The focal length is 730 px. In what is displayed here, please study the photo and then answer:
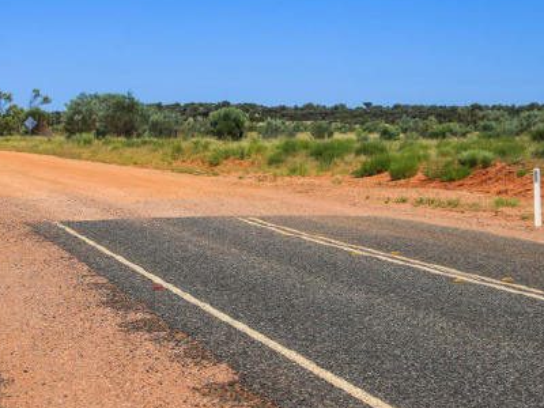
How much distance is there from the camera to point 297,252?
36.4 feet

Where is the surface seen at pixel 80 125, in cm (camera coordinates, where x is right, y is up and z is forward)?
(-1832, 749, 6899)

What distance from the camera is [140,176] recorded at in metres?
27.5

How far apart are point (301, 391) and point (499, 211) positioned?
532 inches

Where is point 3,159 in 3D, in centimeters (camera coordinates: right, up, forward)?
(-1444, 237, 3861)

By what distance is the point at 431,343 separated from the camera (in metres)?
6.35

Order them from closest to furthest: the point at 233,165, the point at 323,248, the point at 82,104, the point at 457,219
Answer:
the point at 323,248 < the point at 457,219 < the point at 233,165 < the point at 82,104

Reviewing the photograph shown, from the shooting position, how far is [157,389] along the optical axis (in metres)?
5.30

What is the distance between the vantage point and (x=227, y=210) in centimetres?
1686

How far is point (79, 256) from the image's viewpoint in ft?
35.6

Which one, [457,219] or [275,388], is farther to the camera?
[457,219]

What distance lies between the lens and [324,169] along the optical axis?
99.5 feet

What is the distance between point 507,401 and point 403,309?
255 cm

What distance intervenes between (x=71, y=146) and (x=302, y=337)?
47770 millimetres

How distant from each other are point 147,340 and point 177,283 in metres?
2.37

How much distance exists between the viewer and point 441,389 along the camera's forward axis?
5.25 m

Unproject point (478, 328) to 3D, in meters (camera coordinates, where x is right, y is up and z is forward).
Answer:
(1.88, -1.14, 6.82)

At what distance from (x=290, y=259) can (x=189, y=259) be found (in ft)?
4.75

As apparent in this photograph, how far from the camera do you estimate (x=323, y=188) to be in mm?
23962

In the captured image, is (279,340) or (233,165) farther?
(233,165)

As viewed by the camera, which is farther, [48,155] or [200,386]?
[48,155]

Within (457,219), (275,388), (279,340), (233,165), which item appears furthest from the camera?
(233,165)

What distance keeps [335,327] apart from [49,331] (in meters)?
2.68
